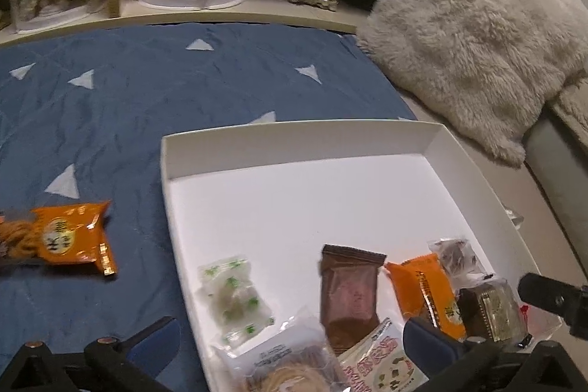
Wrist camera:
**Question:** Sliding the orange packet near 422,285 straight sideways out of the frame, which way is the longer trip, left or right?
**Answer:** left

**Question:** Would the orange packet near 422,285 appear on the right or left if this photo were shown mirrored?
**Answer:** left

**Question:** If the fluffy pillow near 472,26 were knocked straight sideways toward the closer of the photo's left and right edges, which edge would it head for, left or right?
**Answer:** right

